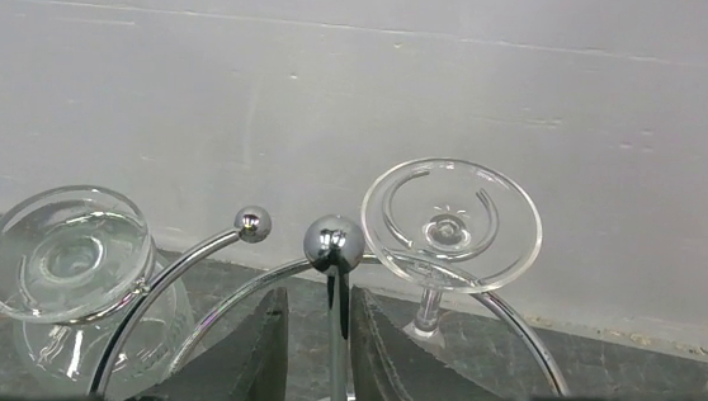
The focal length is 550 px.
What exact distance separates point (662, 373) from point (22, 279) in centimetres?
45.6

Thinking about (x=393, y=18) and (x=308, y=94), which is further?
(x=308, y=94)

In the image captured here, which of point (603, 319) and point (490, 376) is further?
point (603, 319)

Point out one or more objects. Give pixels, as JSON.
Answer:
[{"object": "thin central pole", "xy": [336, 349]}]

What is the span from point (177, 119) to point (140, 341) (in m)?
0.262

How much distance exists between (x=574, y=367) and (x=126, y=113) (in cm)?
41.5

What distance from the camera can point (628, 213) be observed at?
40.1 cm

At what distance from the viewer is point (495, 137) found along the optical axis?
1.258 ft

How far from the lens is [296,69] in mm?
382

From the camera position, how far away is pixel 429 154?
404 mm

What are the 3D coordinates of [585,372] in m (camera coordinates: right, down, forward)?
(0.184, 0.137, 0.437)

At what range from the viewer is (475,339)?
0.458 m

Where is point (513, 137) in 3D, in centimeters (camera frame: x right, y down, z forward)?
(10.7, -4.2, 38.1)

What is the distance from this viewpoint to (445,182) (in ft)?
0.758

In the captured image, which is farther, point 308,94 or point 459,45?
point 308,94

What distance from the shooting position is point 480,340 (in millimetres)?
457

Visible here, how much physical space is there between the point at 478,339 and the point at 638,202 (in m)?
0.162

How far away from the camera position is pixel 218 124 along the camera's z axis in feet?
1.401
